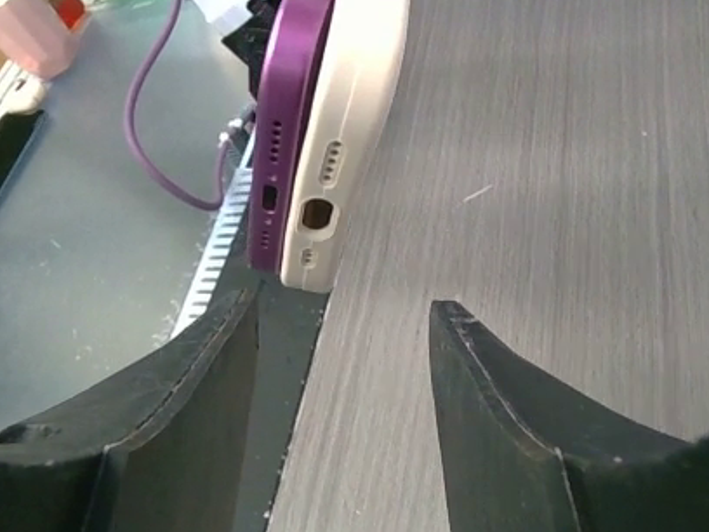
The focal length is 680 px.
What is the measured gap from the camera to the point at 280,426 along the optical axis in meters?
0.464

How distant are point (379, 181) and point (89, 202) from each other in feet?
1.011

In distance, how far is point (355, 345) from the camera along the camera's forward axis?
0.477 meters

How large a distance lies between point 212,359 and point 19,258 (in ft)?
2.095

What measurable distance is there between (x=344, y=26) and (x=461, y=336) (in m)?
0.054

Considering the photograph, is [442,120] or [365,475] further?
[442,120]

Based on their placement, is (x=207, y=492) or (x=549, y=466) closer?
(x=549, y=466)

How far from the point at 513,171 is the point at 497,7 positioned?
0.643 ft

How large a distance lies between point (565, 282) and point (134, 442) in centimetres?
40.5

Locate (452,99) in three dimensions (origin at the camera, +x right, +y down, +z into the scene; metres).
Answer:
(0.083, -0.140, 0.568)

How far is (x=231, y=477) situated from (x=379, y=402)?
12.97 inches

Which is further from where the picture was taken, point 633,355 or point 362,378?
point 362,378

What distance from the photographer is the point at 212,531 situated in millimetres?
107

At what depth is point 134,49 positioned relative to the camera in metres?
0.805

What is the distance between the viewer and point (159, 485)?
0.078 meters

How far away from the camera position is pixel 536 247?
0.465 metres

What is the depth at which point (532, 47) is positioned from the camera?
1.862 ft

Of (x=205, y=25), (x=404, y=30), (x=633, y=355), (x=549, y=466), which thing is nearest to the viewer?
(x=549, y=466)

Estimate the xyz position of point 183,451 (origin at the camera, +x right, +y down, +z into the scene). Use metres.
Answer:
(-0.022, 0.024, 0.089)

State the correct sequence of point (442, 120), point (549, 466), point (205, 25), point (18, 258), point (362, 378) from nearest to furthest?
point (549, 466) < point (362, 378) < point (442, 120) < point (18, 258) < point (205, 25)

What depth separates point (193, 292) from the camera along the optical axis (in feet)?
1.825

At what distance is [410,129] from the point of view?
56.7cm

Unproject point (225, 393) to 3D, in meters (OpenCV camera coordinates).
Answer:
(-0.022, 0.021, 0.115)
